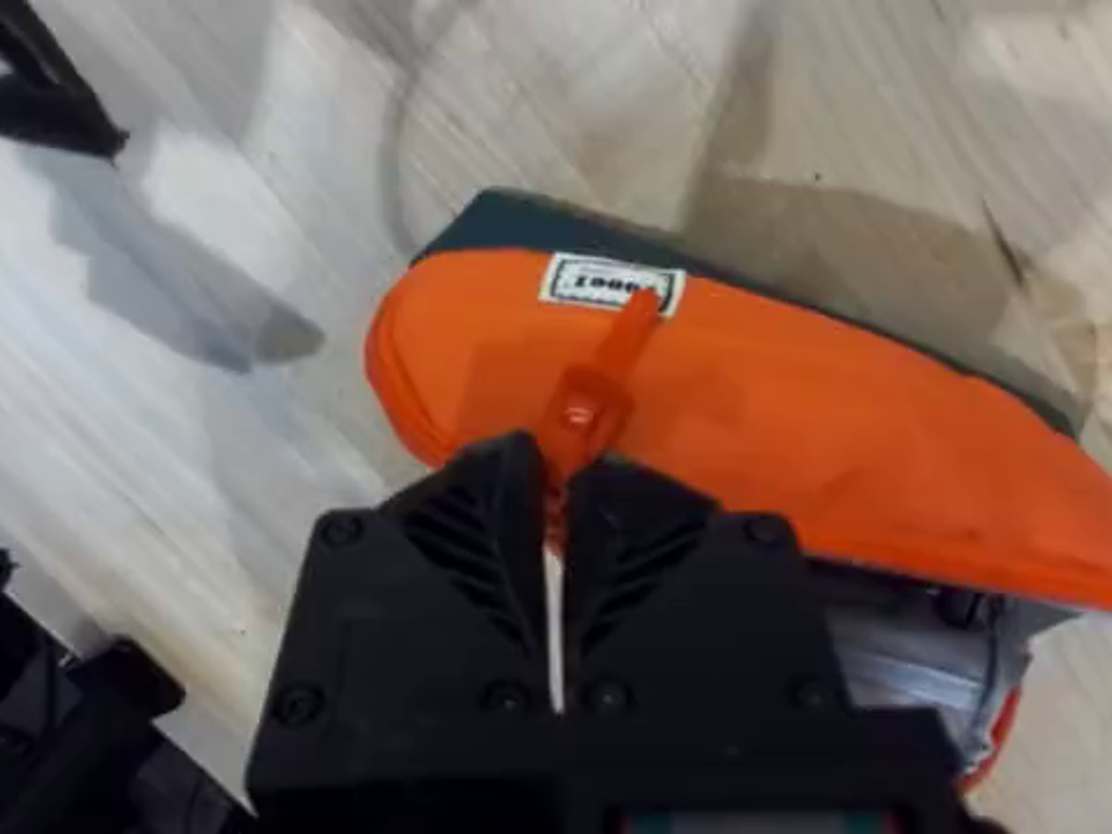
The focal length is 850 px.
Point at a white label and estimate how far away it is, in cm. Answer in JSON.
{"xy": [591, 281], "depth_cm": 23.1}
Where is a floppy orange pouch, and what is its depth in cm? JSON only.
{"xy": [828, 427], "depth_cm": 21.2}
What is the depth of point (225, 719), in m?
0.429
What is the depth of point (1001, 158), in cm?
23.4
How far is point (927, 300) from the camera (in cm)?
25.7
